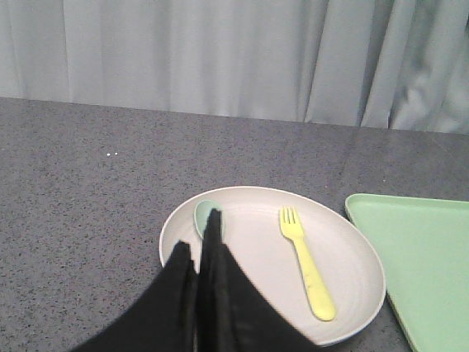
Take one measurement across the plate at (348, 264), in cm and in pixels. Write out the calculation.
True size ~ 22.2 cm
Edges: (182, 203), (381, 306)
Size in pixels = sqrt((381 - 182)**2 + (306 - 203)**2) = 224 px
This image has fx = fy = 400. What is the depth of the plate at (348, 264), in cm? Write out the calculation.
Distance from the camera = focal length * true size / size in pixels = 400 * 22.2 / 224 = 39.6 cm
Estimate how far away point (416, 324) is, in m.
0.38
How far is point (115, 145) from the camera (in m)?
0.63
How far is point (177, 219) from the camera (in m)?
0.44
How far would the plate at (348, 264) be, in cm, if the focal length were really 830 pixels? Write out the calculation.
Distance from the camera = focal length * true size / size in pixels = 830 * 22.2 / 224 = 82.3 cm
